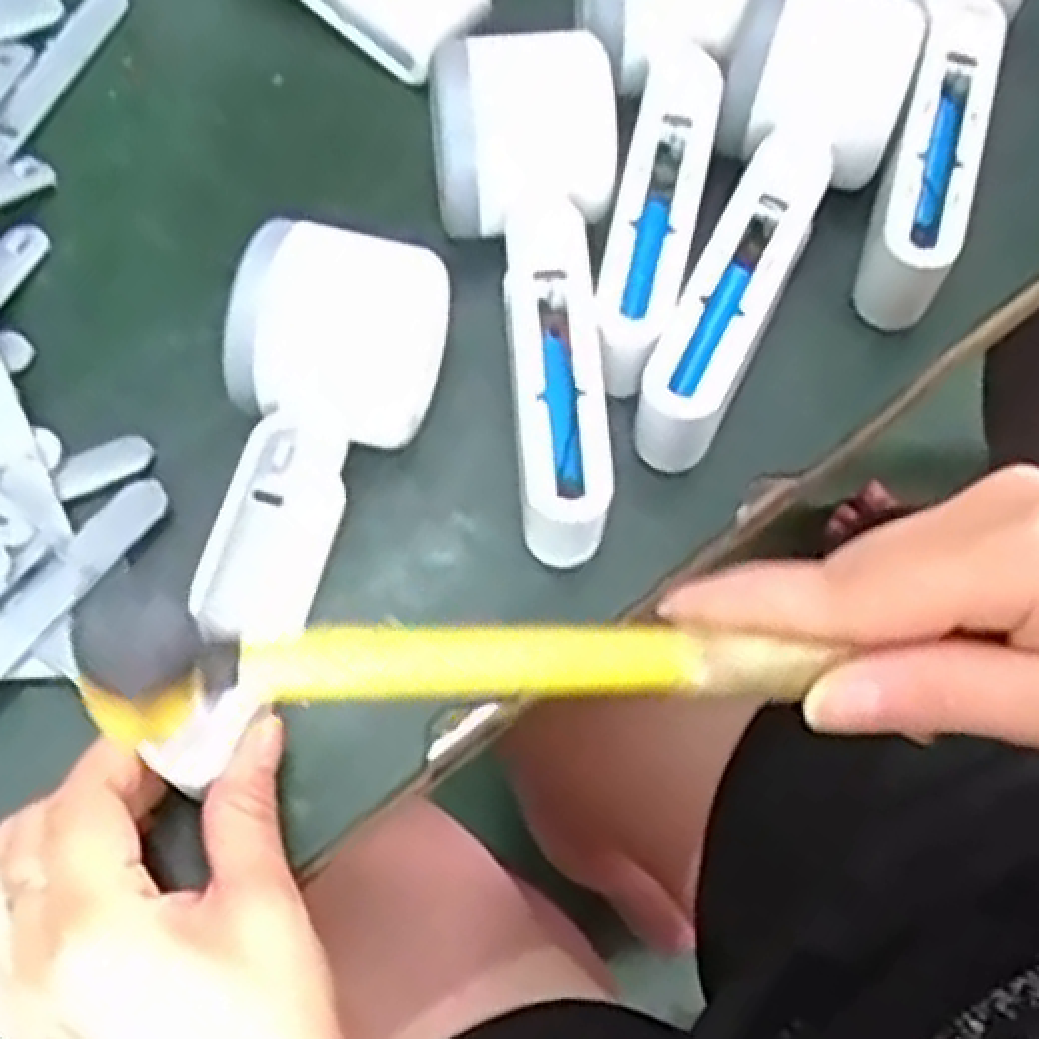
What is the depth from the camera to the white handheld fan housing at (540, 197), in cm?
39.1
